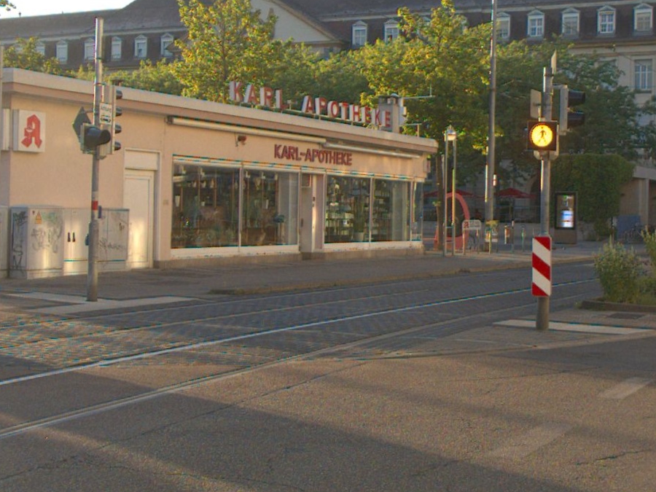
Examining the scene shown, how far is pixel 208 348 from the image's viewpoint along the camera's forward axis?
39.6 ft

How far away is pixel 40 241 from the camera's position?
24.0m

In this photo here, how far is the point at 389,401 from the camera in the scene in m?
8.99

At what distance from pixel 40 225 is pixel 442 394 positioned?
52.6 feet

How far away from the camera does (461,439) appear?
7.63 meters

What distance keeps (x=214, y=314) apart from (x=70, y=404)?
7.64 meters

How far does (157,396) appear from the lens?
8.90 m

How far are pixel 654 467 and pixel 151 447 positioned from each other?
9.83 feet

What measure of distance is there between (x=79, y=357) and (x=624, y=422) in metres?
5.15

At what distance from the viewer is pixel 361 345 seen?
12.4 m

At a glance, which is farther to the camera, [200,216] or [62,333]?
[200,216]

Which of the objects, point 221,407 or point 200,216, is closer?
point 221,407

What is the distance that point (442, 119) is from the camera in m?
48.9

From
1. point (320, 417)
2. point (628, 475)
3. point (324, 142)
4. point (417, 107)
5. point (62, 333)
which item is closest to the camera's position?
point (628, 475)

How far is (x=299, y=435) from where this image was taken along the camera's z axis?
7.50m

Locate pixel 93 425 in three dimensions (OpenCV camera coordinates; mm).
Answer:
(-1519, 1105, 7677)

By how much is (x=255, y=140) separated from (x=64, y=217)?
8.82 meters

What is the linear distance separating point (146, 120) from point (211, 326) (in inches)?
555

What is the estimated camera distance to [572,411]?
8.81 meters

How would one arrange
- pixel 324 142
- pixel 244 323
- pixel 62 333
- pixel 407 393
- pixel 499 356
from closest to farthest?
pixel 407 393 < pixel 499 356 < pixel 62 333 < pixel 244 323 < pixel 324 142

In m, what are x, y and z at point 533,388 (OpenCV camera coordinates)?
(1.73, 1.14, 9.89)

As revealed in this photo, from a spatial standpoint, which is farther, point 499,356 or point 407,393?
point 499,356

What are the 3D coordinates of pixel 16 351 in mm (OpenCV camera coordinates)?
(-3022, 975, 11475)
